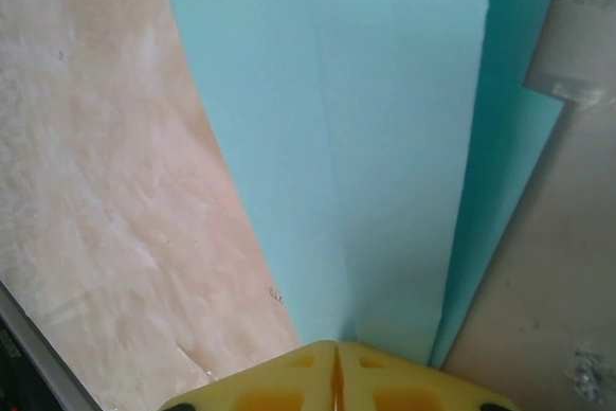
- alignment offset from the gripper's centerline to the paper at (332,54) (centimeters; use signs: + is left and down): 0.2, -6.3
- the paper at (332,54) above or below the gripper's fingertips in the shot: above
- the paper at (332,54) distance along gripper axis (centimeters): 1.4
